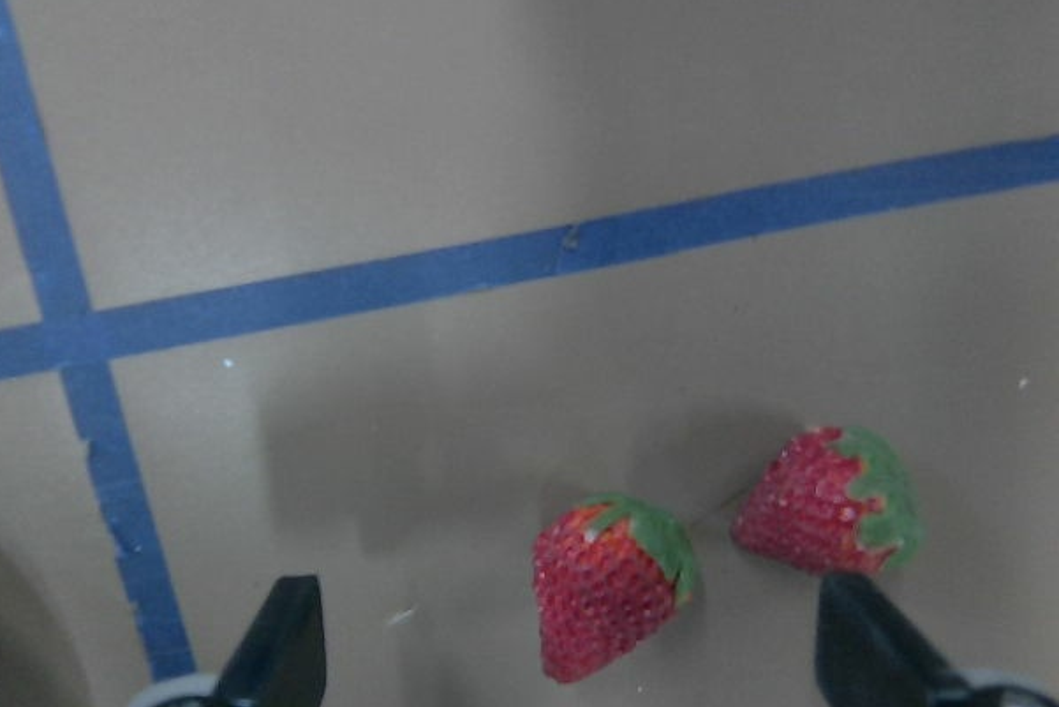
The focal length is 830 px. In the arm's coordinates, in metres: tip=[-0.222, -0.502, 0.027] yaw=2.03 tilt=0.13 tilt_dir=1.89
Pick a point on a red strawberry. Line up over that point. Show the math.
Red strawberry: at (614, 561)
Where the gripper would land: (559, 570)
Error right in the picture ≈ 0.011 m
Error up in the picture ≈ 0.002 m
Picture right, in the arm's axes = (cos(yaw), sin(yaw)) = (cos(2.03), sin(2.03)) = (-0.443, 0.896)
Picture up, in the arm's axes = (-sin(yaw), cos(yaw)) = (-0.896, -0.443)
Move = error right * picture right + error up * picture up = 0.011 * (-0.443, 0.896) + 0.002 * (-0.896, -0.443) = (-0.007, 0.009) m
Target = tip + move = (-0.222, -0.502) + (-0.007, 0.009) = (-0.229, -0.493) m
Distance to move = sqrt((-0.007)^2 + 0.009^2) = 0.011 m
Lined up before the move (within 0.02 m)? 0.011 < 0.02, so yes
